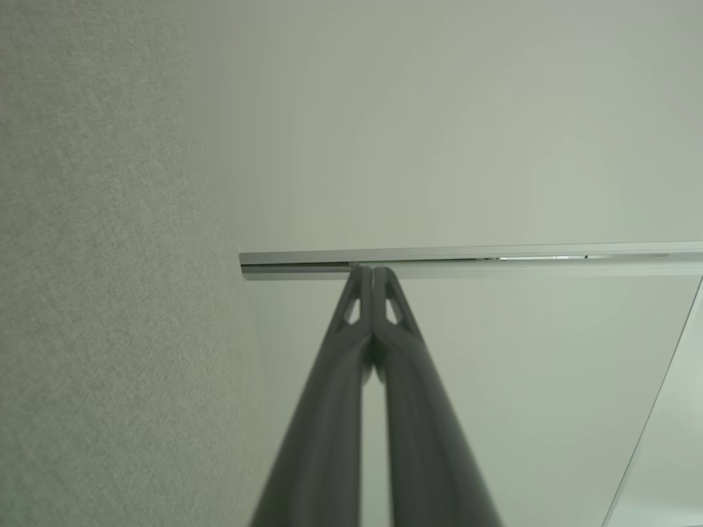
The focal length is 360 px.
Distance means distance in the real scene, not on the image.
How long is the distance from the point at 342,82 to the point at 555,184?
17.26 inches

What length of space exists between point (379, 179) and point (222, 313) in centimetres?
41.6

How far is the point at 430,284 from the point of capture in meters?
0.76

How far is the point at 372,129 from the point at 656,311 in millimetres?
752

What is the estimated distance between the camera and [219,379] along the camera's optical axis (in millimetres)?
339

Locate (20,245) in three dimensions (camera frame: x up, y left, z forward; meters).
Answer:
(0.008, 0.142, 0.160)

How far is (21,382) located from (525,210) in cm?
72.4

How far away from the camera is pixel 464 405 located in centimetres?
89.2

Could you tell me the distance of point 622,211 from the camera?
66.3 cm

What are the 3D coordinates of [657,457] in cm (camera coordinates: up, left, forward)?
(-54.4, -85.3, 91.5)

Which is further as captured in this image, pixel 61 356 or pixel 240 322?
pixel 240 322

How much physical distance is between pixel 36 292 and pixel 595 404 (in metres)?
1.09

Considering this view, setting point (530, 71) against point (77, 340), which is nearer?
point (77, 340)

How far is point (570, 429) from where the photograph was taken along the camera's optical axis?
904mm

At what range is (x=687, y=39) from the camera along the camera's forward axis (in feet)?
1.73

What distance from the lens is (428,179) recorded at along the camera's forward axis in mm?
662

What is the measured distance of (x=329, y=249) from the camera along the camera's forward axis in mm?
737

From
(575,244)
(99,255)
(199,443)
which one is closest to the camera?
(99,255)

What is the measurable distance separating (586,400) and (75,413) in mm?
1033

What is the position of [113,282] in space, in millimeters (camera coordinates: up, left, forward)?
(-11, 135, 214)

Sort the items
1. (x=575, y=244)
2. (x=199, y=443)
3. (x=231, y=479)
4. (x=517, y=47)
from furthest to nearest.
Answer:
(x=575, y=244), (x=517, y=47), (x=231, y=479), (x=199, y=443)

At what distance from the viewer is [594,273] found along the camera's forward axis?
713 mm

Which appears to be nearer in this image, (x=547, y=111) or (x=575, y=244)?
(x=547, y=111)
